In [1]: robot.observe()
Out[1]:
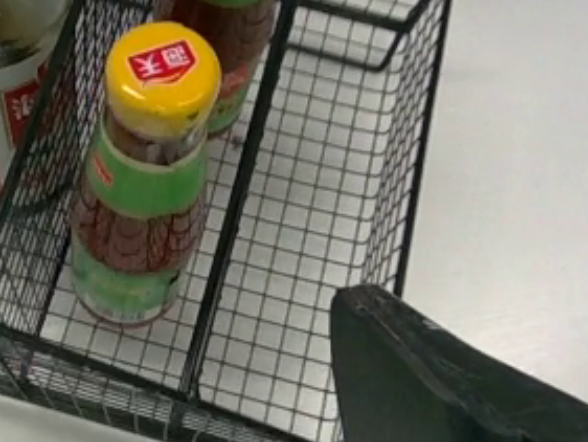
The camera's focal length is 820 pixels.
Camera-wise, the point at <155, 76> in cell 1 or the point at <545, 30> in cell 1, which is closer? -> the point at <155, 76> in cell 1
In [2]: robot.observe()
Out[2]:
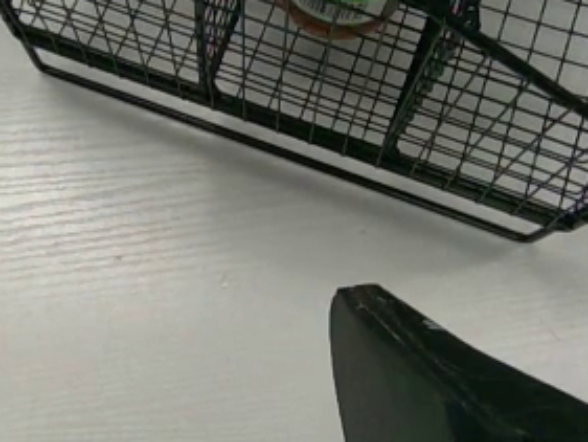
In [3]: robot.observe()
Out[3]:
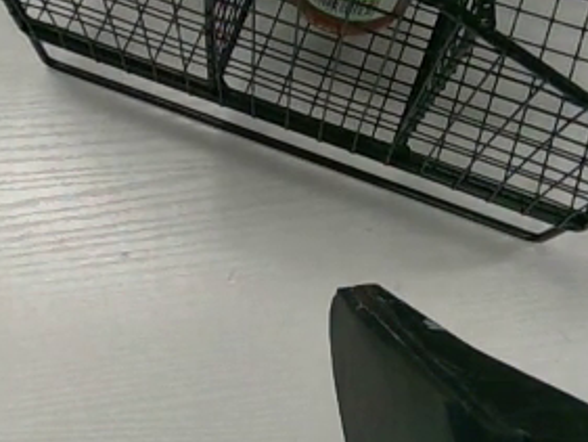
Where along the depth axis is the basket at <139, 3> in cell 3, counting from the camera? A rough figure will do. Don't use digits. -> three hundred forty-four millimetres
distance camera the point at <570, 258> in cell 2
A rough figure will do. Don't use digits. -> three hundred fifty-four millimetres
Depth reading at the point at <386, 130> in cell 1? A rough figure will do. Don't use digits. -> four hundred ninety-two millimetres
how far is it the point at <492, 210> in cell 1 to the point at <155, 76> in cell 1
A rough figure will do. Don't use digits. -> three hundred six millimetres
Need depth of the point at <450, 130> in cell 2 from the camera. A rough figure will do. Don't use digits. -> three hundred fifty-nine millimetres
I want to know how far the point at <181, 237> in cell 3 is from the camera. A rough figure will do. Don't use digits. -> three hundred thirty-eight millimetres
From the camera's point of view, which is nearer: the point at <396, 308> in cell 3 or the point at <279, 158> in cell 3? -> the point at <396, 308> in cell 3
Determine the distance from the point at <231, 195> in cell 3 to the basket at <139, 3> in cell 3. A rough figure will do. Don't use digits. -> ninety-two millimetres
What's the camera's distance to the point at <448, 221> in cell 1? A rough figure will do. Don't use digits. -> four hundred eighty-one millimetres
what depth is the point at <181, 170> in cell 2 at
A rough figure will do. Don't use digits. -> three hundred forty-eight millimetres
